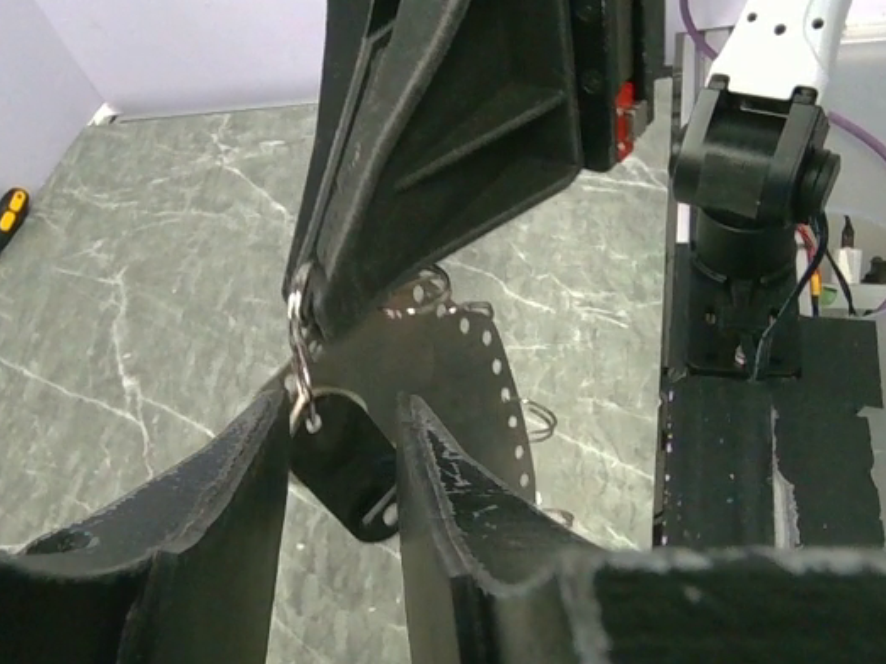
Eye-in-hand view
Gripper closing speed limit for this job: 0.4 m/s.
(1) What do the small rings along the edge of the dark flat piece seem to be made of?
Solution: They seem to be made of metal wire.
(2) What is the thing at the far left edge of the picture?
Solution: A black and yellow tool handle
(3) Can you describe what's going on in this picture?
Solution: Black robot gripper fingers reach in from the bottom, while another black gripper comes down from the top and holds a small metal ring. Below it is a dark, flat piece with holes and wire rings along its edge, over a grey-green marble-patterned surface. A white and black robot arm stands at the right.
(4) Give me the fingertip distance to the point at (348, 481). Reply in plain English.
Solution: From the fingertips, the distance to the point at (348, 481) comes to 0.037 metres.
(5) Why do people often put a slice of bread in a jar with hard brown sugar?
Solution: The sugar takes up moisture from the bread and becomes soft again.
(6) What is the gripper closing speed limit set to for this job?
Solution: The gripper closing speed limit is 0.4 m/s.
